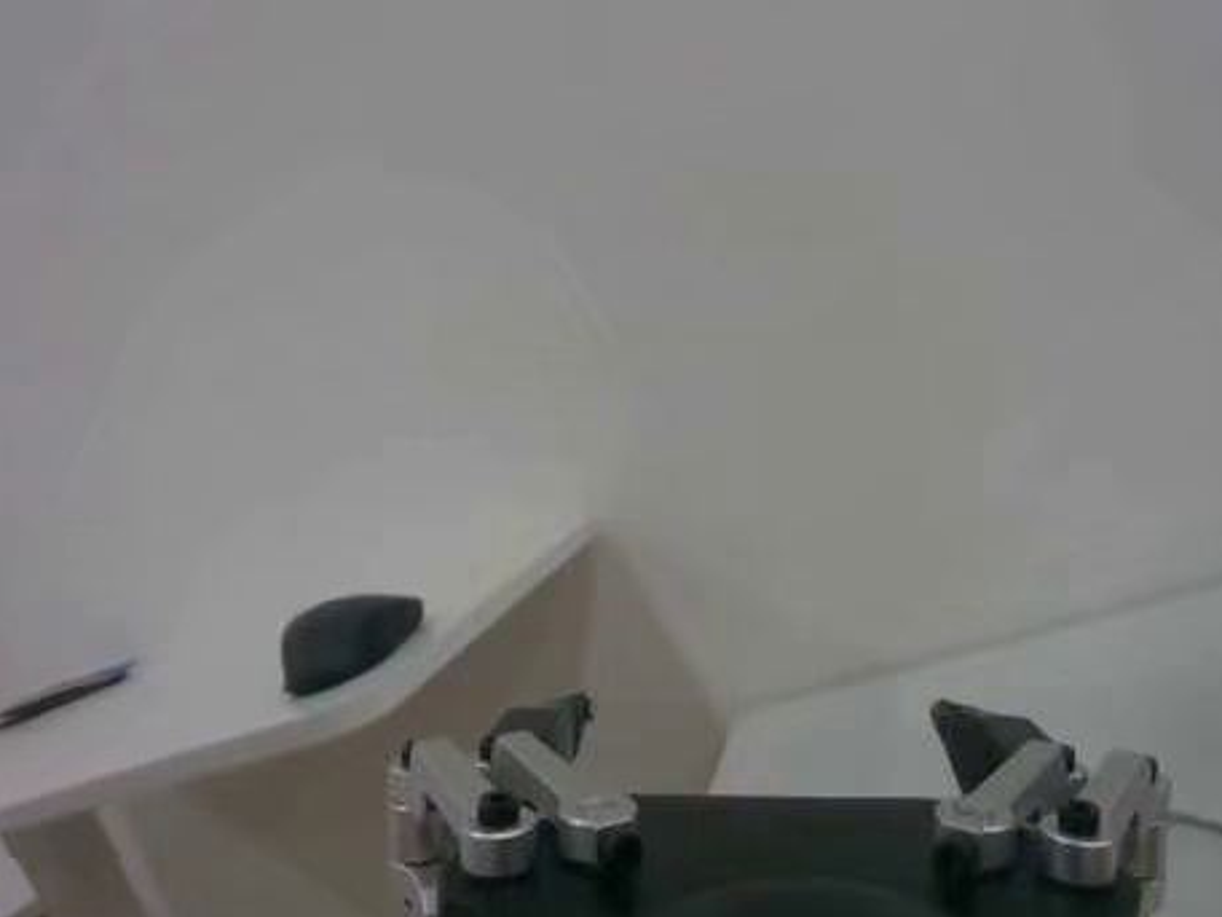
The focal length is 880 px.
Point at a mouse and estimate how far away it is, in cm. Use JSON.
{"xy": [347, 631], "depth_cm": 48.7}
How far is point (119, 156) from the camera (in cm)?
72.8
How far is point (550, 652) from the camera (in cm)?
79.4
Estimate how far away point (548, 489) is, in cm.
75.0
